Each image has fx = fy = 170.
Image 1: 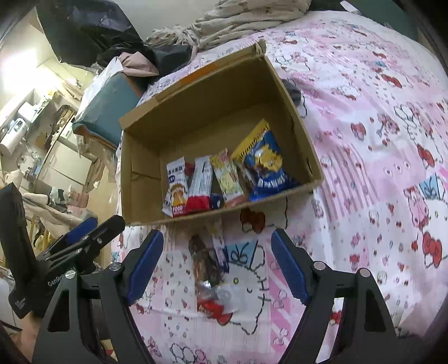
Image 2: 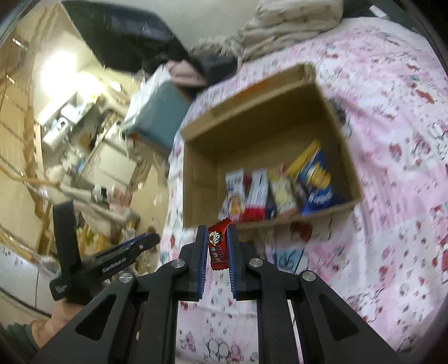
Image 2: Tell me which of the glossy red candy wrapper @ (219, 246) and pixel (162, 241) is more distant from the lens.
pixel (162, 241)
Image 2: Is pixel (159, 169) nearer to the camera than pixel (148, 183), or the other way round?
pixel (159, 169)
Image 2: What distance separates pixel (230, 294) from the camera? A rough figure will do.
27 cm
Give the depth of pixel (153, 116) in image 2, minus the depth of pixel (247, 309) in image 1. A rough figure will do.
46 cm
